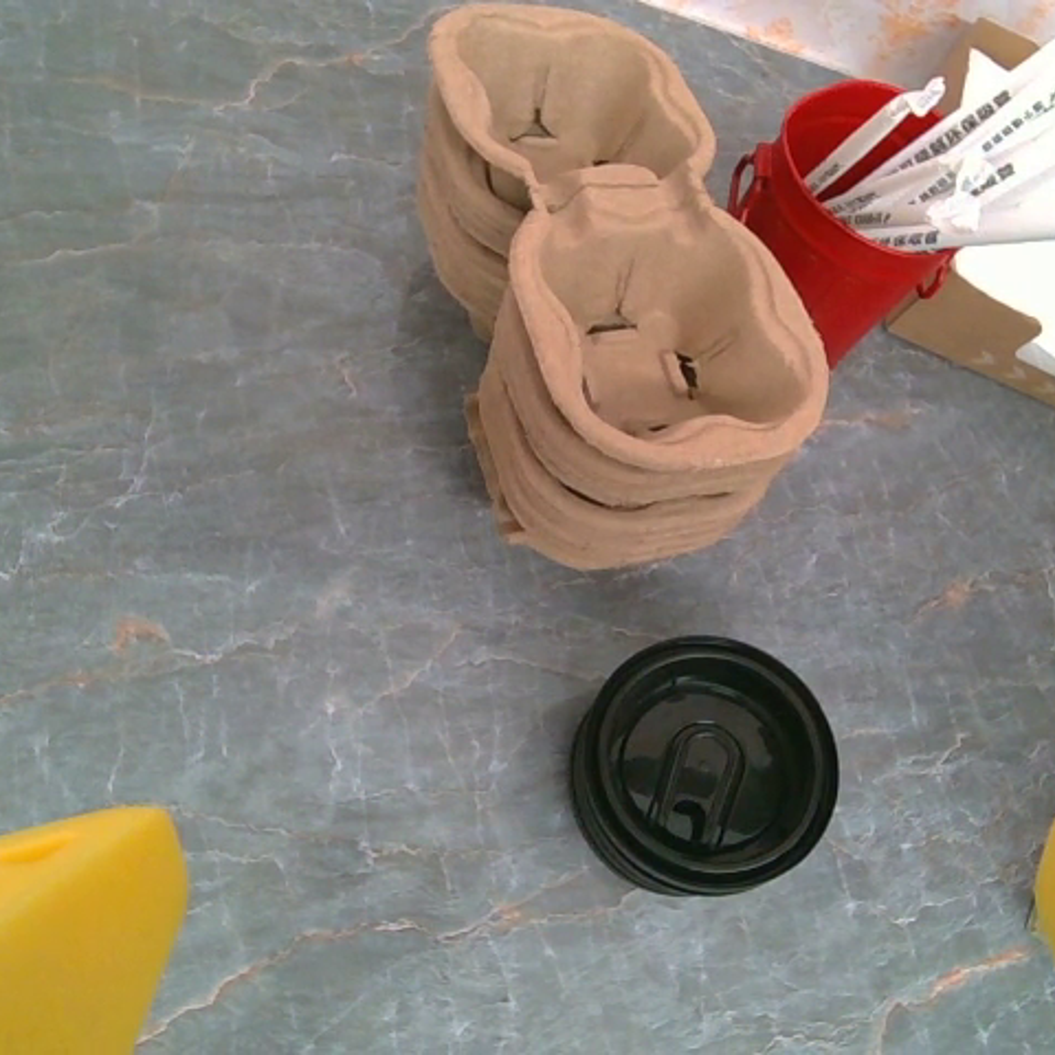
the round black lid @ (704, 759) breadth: 94 millimetres
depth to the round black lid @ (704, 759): 317 millimetres
